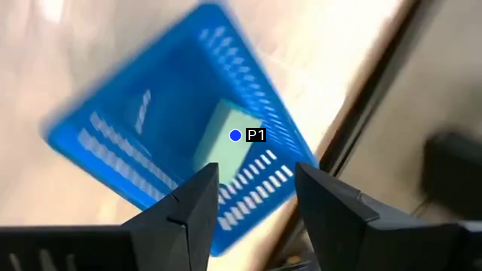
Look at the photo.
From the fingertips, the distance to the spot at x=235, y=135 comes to 3.6 in.
